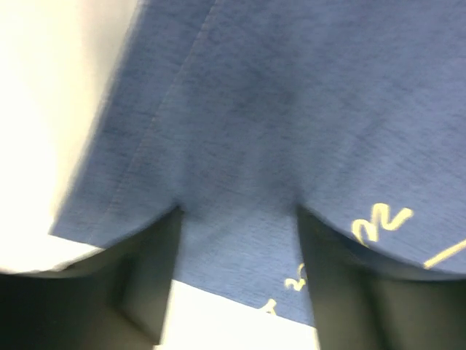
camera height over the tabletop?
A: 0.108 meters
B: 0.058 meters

A

